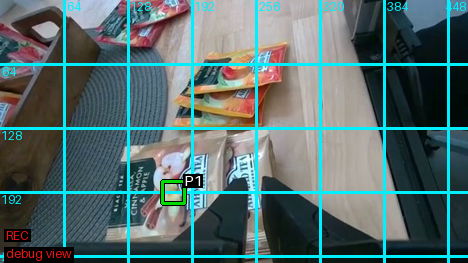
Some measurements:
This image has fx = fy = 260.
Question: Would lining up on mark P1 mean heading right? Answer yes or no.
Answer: no

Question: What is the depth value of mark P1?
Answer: about 14.4 centimetres

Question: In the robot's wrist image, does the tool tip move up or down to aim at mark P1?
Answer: down

